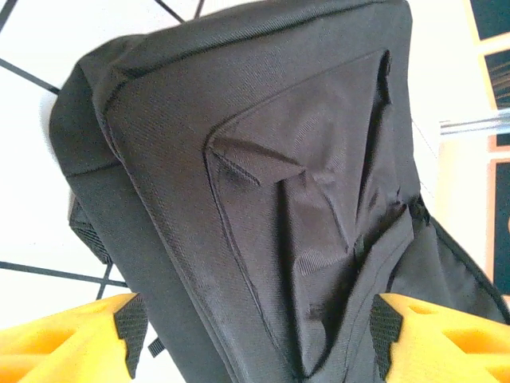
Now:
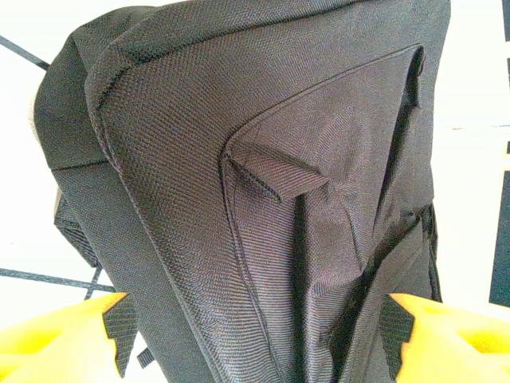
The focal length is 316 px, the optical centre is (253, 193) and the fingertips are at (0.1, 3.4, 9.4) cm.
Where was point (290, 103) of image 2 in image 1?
[264, 105]
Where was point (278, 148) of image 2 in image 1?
[256, 142]
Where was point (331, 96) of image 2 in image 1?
[303, 98]
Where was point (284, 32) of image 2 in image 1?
[252, 46]
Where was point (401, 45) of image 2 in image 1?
[366, 50]
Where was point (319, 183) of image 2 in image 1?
[296, 171]
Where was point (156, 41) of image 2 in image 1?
[146, 61]
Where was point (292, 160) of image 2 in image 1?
[270, 153]
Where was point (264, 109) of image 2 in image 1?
[241, 111]
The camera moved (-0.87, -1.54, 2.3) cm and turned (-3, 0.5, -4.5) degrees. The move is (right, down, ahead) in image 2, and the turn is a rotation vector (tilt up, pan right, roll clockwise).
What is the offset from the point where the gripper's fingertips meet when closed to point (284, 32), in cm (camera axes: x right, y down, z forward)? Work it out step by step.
Match in image 1: (252, 46)
Lens distortion: small
Corrected for the turn = (252, 46) rotated by (3, -0.5, 4.5) degrees = (262, 26)
Disparity in x = 262 - 284 = -22 px
Pixels from centre = 262 - 253 = 9 px
Depth = (focal length * move right - pixels from centre * move ahead) / disparity = (316 * (-0.87) - 9 * 2.3) / (-22) = (-274.92 - 20.7) / (-22) = -295.62 / (-22) = 13.4 cm
Right of the camera = (x - centre x) * depth / focal length = (284 - 253) * 13.4 / 316 = 1.3 cm
Down from the camera = (y - centre y) * depth / focal length = (32 - 193) * 13.4 / 316 = -6.8 cm
Offset = (right, down, depth) - fingertips = (1.3, -6.8, 13.4) - (0.1, 3.4, 9.4) = (1.2, -10.2, 4.0) cm
Between the fingers? no
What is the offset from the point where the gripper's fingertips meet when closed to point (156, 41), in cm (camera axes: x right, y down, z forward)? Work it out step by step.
Match in image 1: (146, 61)
Lens distortion: small, but the shift is too small to rely on once the turn is undone
Depth: about 9.1 cm
Right of the camera = (x - centre x) * depth / focal length = (156 - 253) * 9.1 / 316 = -2.8 cm
Down from the camera = (y - centre y) * depth / focal length = (41 - 193) * 9.1 / 316 = -4.4 cm
Offset = (right, down, depth) - fingertips = (-2.8, -4.4, 9.1) - (0.1, 3.4, 9.4) = (-2.9, -7.8, -0.3) cm
Between the fingers? no
